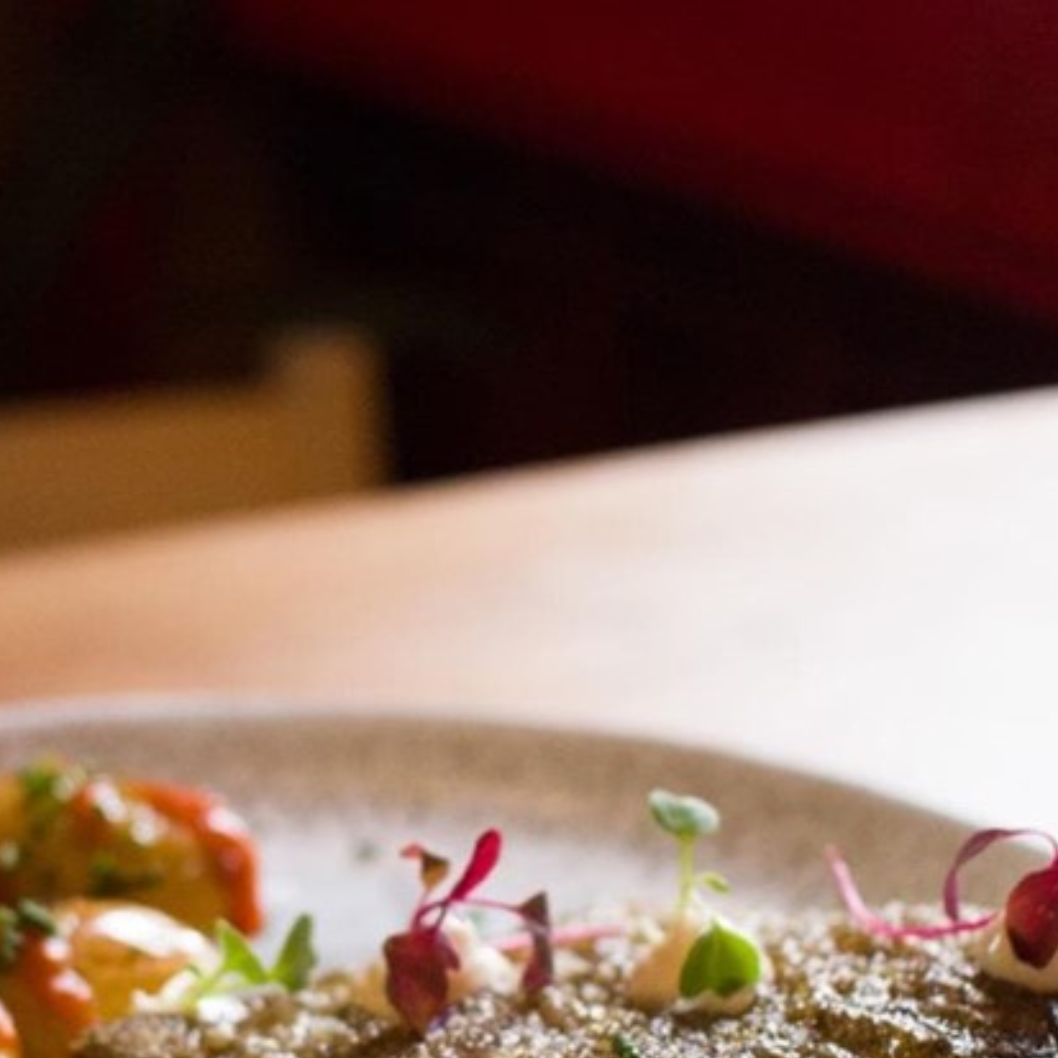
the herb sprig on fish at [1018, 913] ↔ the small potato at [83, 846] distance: 0.16 m
